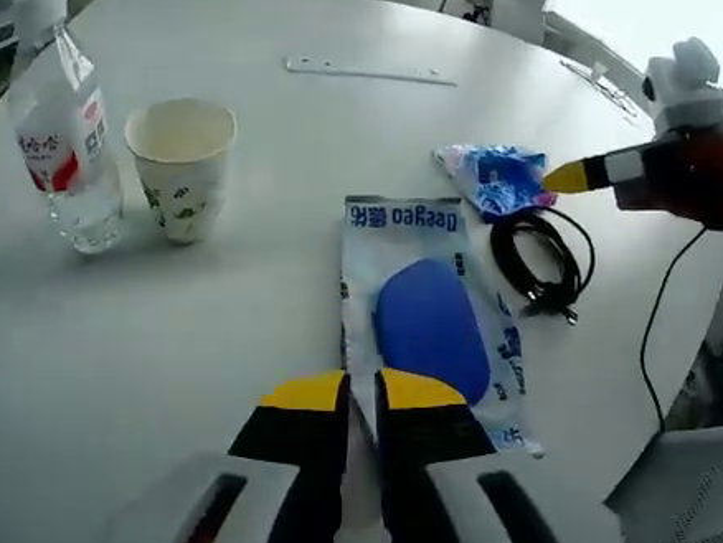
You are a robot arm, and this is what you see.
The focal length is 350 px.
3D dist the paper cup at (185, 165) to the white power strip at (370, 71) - 39.5cm.
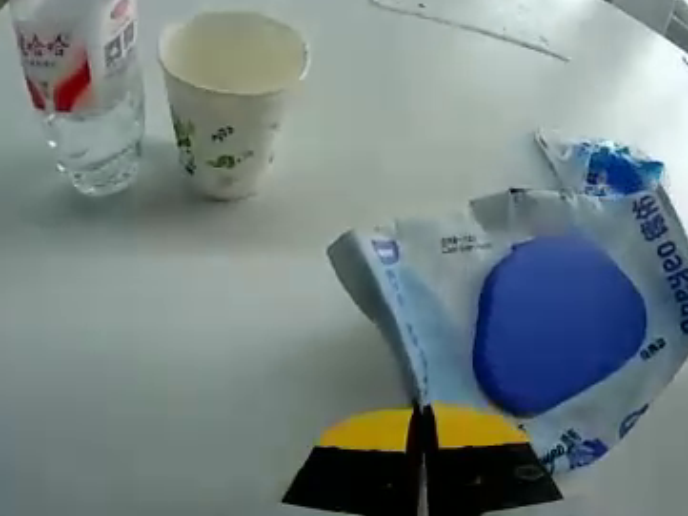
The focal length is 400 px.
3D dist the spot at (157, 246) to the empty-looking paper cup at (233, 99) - 8.8cm.
